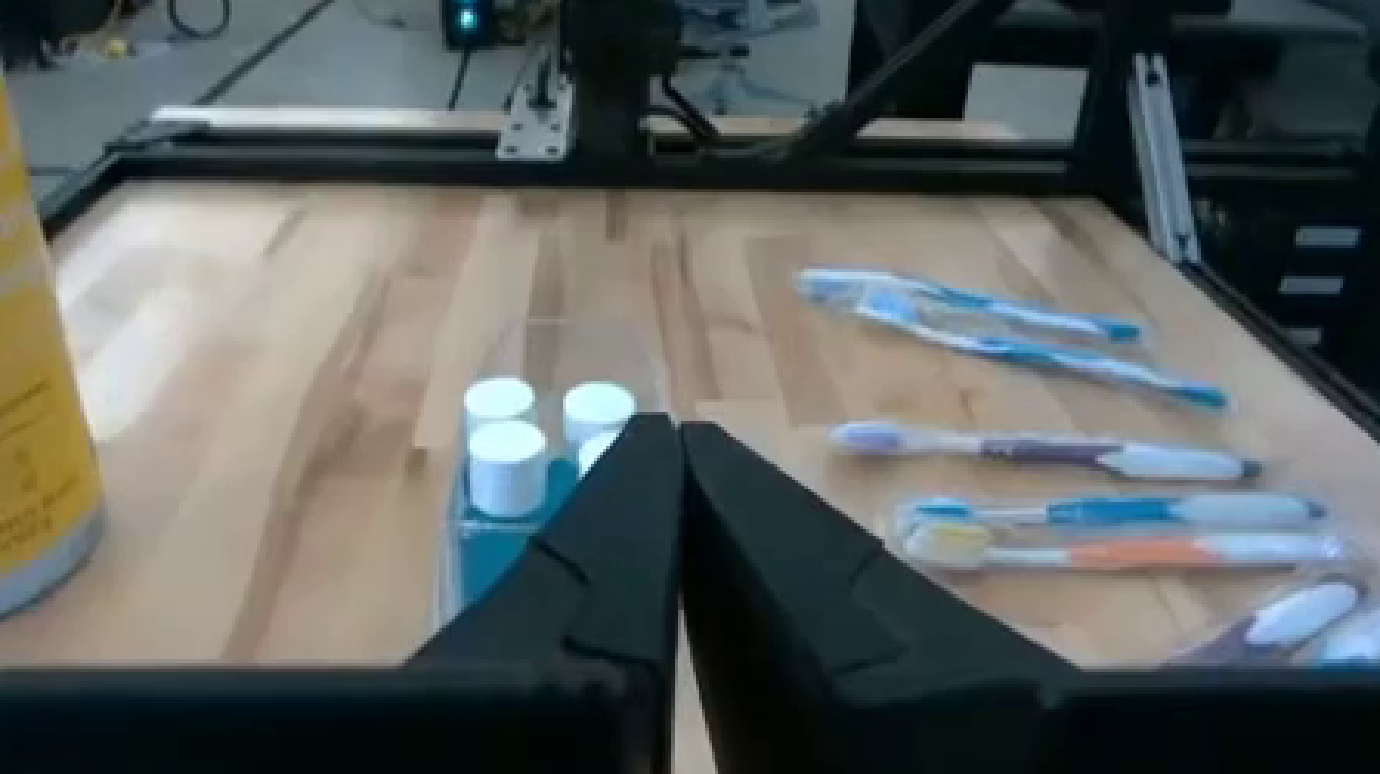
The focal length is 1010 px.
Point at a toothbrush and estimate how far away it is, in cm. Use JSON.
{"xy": [942, 543], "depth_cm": 39.6}
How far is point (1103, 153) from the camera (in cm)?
72.9
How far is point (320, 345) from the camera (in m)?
0.545
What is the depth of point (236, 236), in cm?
66.9
